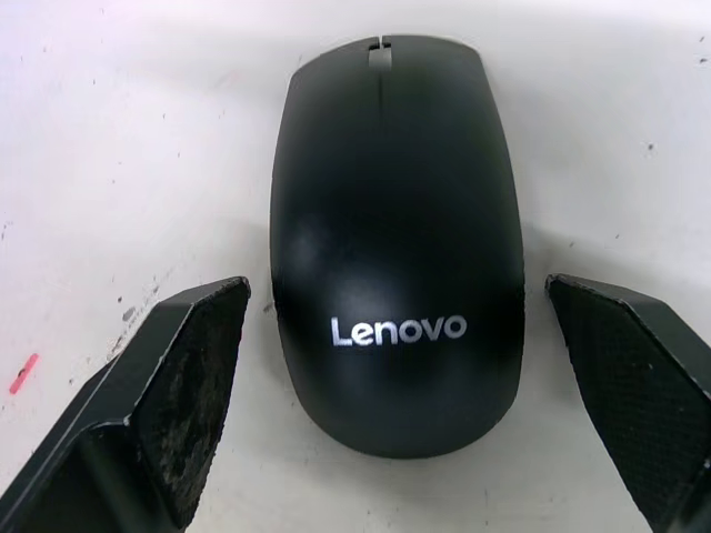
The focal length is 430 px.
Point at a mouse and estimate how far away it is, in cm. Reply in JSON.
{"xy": [396, 247], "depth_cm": 8.5}
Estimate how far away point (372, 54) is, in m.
0.112
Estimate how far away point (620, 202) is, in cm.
10.6
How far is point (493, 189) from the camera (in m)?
0.093
